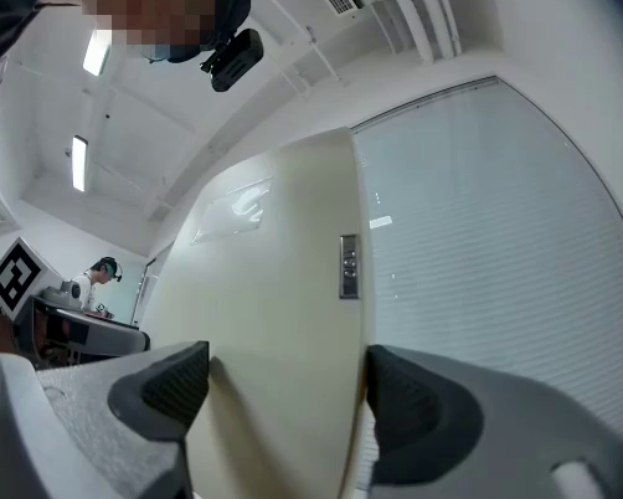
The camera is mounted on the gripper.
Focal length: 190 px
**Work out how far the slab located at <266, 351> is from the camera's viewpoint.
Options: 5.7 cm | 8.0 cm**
8.0 cm

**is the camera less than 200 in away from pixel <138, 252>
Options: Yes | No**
Yes

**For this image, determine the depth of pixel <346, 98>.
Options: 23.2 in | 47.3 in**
47.3 in

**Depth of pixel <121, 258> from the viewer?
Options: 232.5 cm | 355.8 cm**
232.5 cm

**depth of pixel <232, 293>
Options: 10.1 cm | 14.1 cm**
10.1 cm

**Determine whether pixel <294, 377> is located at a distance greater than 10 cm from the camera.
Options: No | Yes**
No

